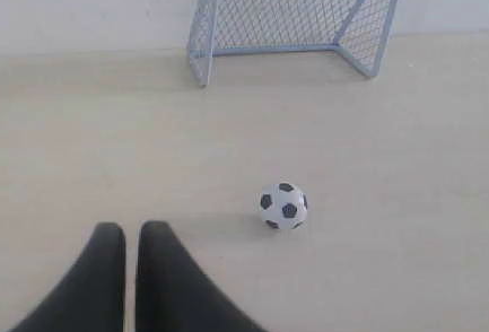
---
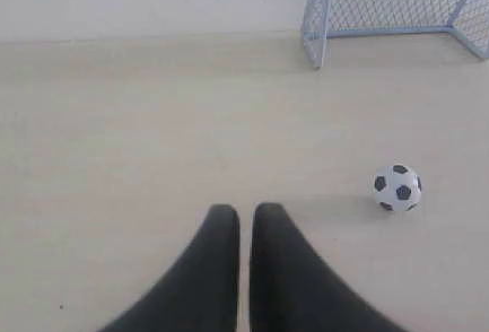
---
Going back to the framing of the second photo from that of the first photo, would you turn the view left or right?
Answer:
left
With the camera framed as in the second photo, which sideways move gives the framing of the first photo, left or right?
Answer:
right
